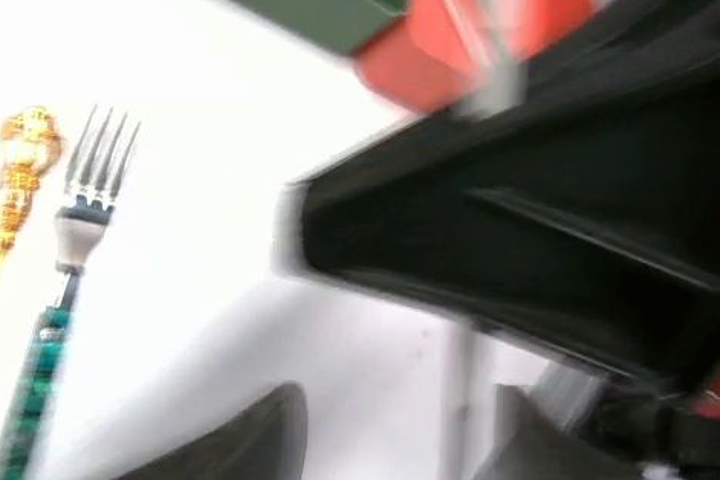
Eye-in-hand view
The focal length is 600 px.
axial distance tip to the dark green tray located at (337, 2): 0.277 m
fingertip-to-dark green tray located at (337, 2) lateral offset: left 0.044 m
